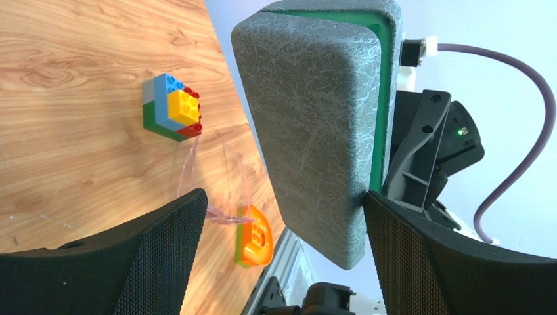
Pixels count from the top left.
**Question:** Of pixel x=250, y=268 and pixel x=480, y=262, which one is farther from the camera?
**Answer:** pixel x=250, y=268

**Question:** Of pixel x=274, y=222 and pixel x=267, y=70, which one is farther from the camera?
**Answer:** pixel x=274, y=222

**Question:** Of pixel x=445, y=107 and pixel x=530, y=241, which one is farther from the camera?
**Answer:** pixel x=530, y=241

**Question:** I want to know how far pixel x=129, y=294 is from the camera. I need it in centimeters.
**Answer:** 7.8

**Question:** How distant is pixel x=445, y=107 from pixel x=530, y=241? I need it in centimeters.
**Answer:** 60.5

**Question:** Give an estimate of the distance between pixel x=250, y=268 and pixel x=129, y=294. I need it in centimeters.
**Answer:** 43.0

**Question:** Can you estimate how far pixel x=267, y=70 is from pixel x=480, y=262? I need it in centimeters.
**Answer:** 10.3

